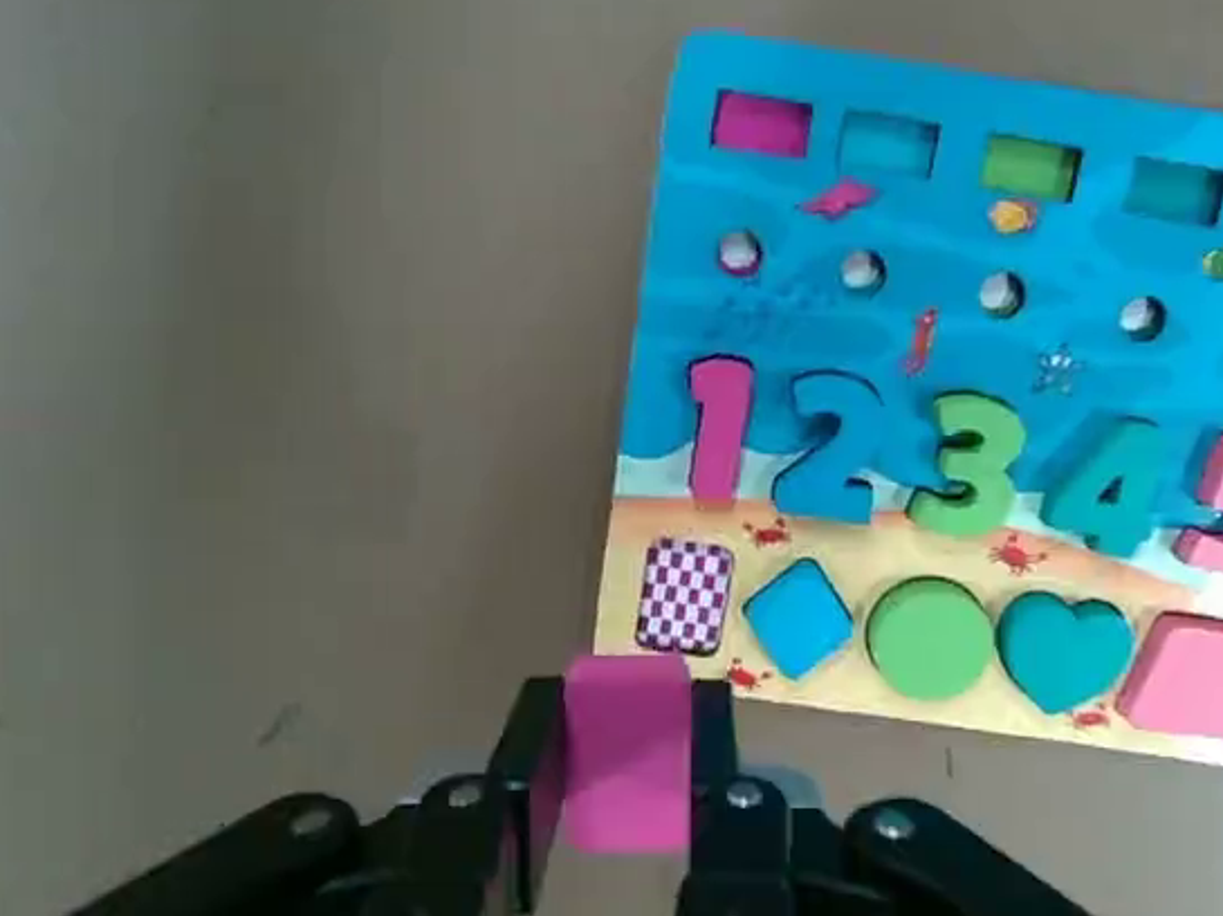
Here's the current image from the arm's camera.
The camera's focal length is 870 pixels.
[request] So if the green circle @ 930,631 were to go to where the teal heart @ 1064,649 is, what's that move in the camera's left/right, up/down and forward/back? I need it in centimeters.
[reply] 3.8 centimeters right, 0.5 centimeters down, 0.0 centimeters forward.
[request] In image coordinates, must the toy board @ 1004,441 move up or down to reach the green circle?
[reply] Down.
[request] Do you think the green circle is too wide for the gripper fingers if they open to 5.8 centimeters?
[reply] No.
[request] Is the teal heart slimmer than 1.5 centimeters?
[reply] No.
